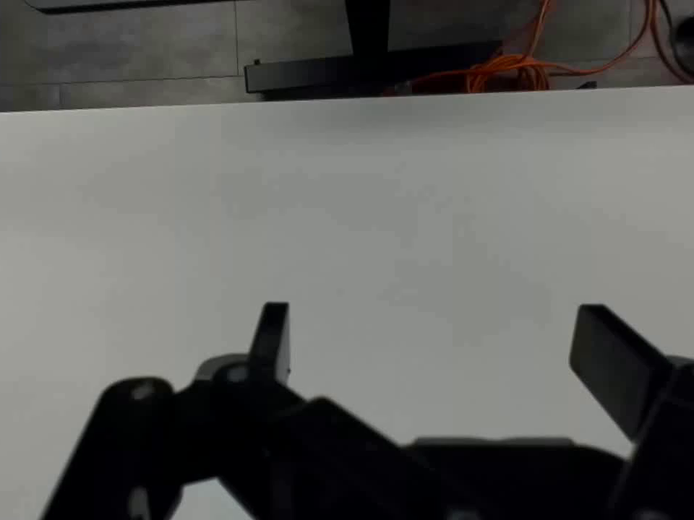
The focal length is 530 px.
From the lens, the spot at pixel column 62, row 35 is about 117cm away.
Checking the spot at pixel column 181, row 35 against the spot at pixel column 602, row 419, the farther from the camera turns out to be the spot at pixel column 181, row 35.
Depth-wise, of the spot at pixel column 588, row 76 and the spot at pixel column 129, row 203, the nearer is the spot at pixel column 129, row 203.
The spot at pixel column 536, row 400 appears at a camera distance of 46cm.
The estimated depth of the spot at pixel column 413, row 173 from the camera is 45cm.
